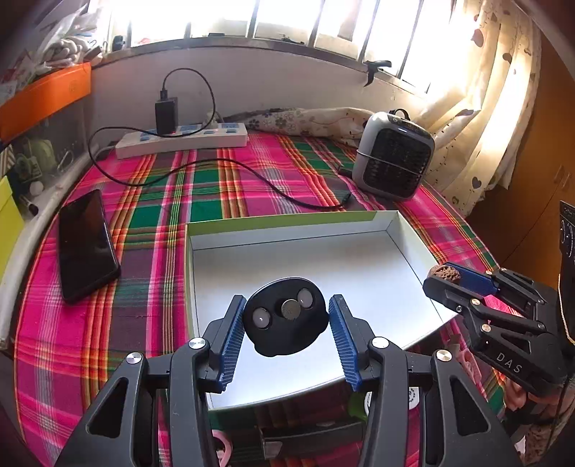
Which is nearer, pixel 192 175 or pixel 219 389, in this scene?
pixel 219 389

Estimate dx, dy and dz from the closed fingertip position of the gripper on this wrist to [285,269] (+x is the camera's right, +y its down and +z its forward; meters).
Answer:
(-0.001, -0.011, 0.073)

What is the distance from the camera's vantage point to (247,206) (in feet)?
0.836

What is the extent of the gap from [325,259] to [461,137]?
2.462ft

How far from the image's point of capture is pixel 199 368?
6.6 cm

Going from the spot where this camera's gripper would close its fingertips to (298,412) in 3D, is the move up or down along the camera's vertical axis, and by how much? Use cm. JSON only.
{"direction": "down", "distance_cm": 8.3}

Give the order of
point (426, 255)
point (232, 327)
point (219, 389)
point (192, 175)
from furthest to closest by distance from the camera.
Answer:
point (192, 175), point (426, 255), point (232, 327), point (219, 389)

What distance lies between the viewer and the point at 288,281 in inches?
4.54

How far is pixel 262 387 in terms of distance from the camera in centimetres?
13.1

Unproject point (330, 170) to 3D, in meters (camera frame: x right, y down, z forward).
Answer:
(0.074, -0.128, 0.366)

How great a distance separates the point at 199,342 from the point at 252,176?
0.266 metres

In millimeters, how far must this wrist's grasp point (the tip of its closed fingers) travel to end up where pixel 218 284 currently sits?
76

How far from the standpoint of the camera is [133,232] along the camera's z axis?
19.8 centimetres

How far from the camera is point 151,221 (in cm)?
21.4

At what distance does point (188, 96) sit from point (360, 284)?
48.7cm

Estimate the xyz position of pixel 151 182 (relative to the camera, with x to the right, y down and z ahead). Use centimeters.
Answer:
(-18.6, -8.5, 25.5)

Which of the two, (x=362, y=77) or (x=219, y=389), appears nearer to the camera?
(x=219, y=389)

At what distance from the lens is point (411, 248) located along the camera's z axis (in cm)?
23.3

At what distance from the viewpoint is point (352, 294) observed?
0.198m

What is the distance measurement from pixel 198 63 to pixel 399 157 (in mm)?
432

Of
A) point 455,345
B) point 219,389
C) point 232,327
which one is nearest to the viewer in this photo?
point 219,389

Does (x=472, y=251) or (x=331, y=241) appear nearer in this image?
(x=331, y=241)

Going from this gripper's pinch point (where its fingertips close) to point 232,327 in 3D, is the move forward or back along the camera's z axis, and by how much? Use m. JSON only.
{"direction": "back", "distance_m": 0.040}

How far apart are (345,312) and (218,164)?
0.296 m

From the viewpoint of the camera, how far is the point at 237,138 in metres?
0.357

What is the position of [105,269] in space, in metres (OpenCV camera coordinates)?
(-0.169, 0.023, 0.154)

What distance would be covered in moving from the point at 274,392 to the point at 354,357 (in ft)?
0.299
